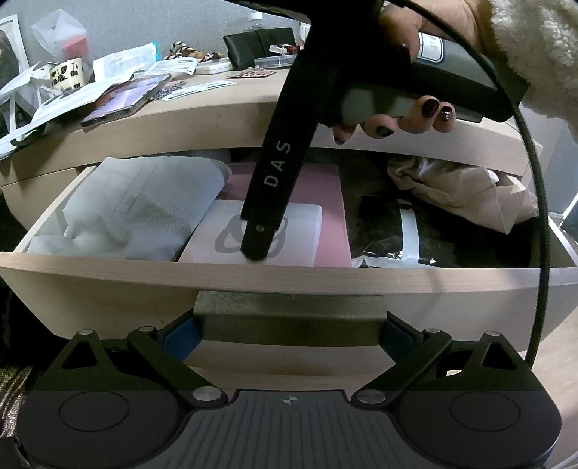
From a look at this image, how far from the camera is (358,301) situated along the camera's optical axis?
120mm

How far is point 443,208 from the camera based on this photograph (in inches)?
9.93

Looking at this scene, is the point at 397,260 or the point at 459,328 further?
the point at 397,260

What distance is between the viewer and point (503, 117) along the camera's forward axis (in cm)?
11.7

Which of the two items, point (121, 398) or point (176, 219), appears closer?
point (121, 398)

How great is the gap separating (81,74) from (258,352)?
64.8 cm

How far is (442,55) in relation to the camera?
106mm

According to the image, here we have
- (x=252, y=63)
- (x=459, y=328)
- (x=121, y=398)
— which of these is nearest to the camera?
(x=121, y=398)

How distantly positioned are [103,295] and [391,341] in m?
0.156

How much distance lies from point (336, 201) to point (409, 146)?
9.0 centimetres

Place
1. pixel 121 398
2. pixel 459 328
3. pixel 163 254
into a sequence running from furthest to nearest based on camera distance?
pixel 163 254, pixel 459 328, pixel 121 398

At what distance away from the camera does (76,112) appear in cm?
27.5

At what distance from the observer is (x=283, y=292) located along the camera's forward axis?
4.91 inches

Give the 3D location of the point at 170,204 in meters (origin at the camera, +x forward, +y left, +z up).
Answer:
(0.216, 0.098, 0.026)

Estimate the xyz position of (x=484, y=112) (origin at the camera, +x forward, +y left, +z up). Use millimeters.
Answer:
(118, -110, 71)

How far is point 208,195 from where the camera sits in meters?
0.232

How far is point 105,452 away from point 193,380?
3.4 centimetres

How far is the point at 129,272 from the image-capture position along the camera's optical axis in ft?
0.440

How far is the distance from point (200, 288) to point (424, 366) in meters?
0.101

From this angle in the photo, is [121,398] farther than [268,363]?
No

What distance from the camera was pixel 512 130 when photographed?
0.781 feet

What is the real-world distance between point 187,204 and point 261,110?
0.103 m

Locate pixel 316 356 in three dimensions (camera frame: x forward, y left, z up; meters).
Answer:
(0.137, -0.014, -0.064)
